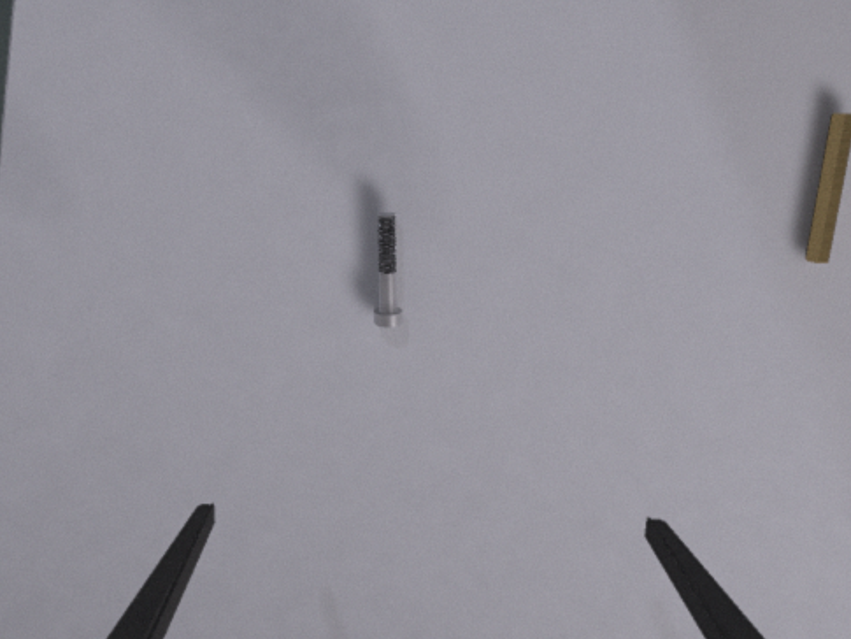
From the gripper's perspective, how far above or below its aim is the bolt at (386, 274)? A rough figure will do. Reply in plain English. Shift 2 inches up to line up.
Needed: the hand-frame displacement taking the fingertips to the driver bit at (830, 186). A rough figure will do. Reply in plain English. Go 5 inches to the right, 3 inches up and 2 inches forward.
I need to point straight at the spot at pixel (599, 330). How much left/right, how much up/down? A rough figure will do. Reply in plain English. Shift it 2 inches to the right and 1 inch up.
